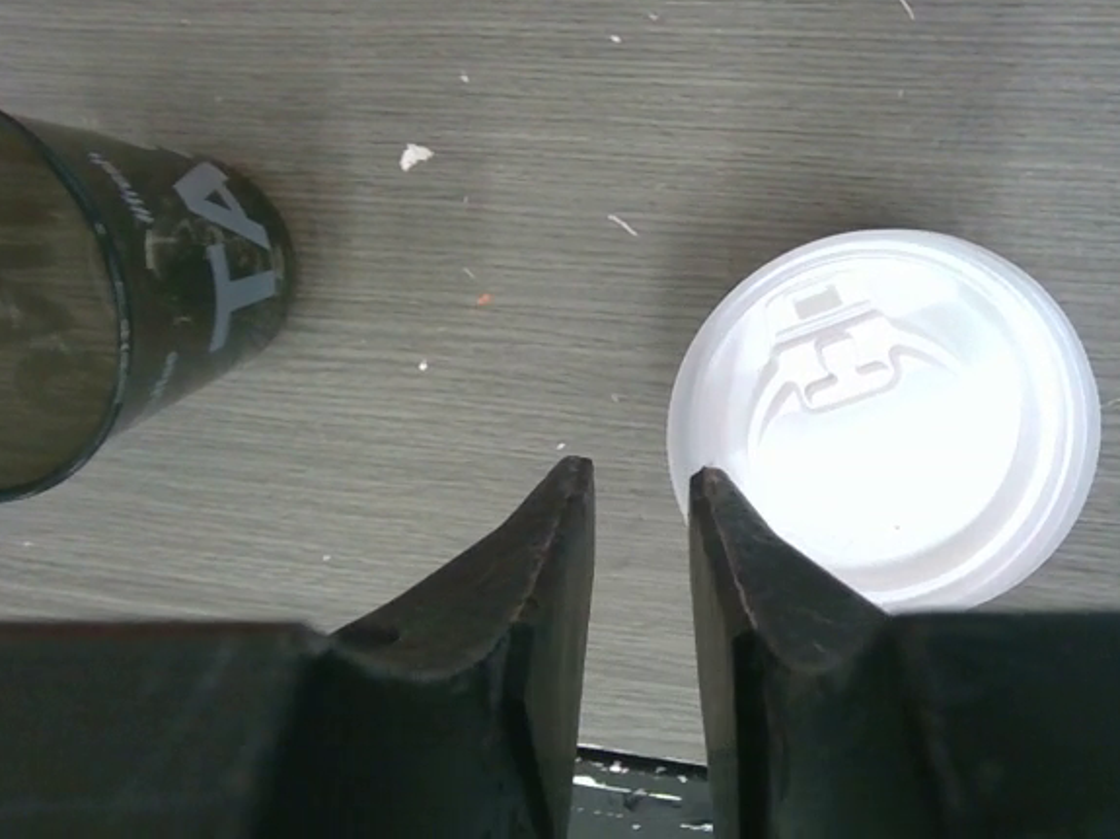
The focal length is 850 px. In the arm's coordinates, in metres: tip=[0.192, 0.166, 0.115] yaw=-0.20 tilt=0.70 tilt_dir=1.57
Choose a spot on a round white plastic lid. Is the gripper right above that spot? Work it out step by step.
Round white plastic lid: pixel (887, 401)
Spot straight below the gripper: (677, 420)
Error right in the image ≈ 0.048 m
Error up in the image ≈ 0.006 m
Image right, in the arm's axes = (cos(yaw), sin(yaw)) = (cos(-0.20), sin(-0.20)) = (0.980, -0.199)
Image up, in the arm's axes = (-sin(yaw), cos(yaw)) = (0.199, 0.980)
Move = error right × image right + error up × image up = 0.048 × (0.980, -0.199) + 0.006 × (0.199, 0.980) = (0.048, -0.004) m
New position = tip + move = (0.192, 0.166) + (0.048, -0.004) = (0.240, 0.162) m
Distance to move = √(0.048² + (-0.004)²) = 0.048 m
Lined up (within 0.02 m)? 0.048 ≥ 0.02, so no
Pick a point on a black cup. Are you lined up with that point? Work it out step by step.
Black cup: pixel (67, 259)
Spot straight below the gripper: (677, 420)
Error right in the image ≈ -0.183 m
Error up in the image ≈ 0.034 m
Image right, in the arm's axes = (cos(yaw), sin(yaw)) = (cos(-0.20), sin(-0.20)) = (0.980, -0.199)
Image up, in the arm's axes = (-sin(yaw), cos(yaw)) = (0.199, 0.980)
Move = error right × image right + error up × image up = -0.183 × (0.980, -0.199) + 0.034 × (0.199, 0.980) = (-0.173, 0.070) m
New position = tip + move = (0.192, 0.166) + (-0.173, 0.070) = (0.019, 0.236) m
Distance to move = √((-0.173)² + 0.070²) = 0.187 m
Lined up (within 0.02 m)? 0.187 ≥ 0.02, so no
